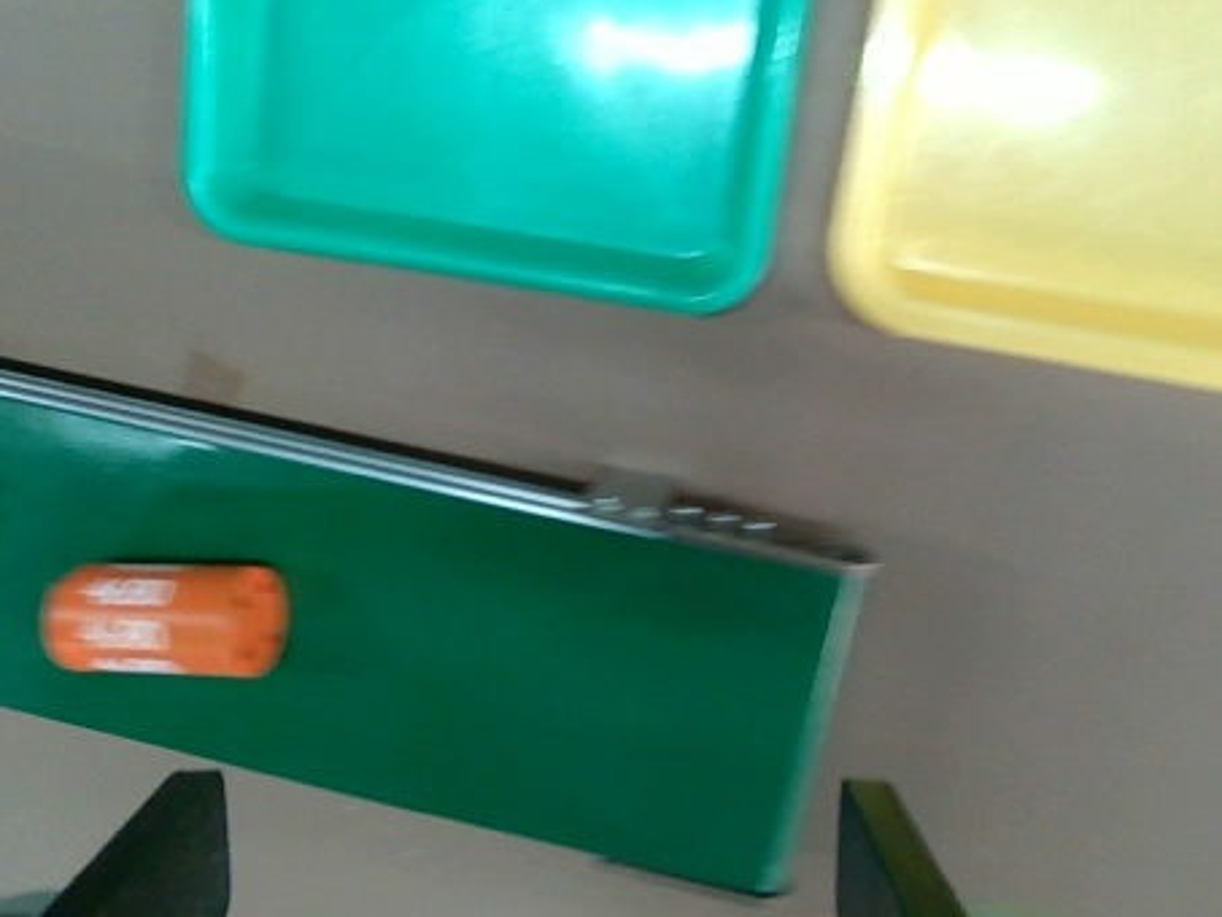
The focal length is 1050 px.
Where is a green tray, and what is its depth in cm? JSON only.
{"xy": [500, 4], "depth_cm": 43.3}
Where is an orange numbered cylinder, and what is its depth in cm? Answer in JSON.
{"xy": [200, 621], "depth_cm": 41.8}
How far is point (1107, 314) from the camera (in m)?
0.42
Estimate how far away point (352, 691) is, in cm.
44.4
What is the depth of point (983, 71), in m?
0.41
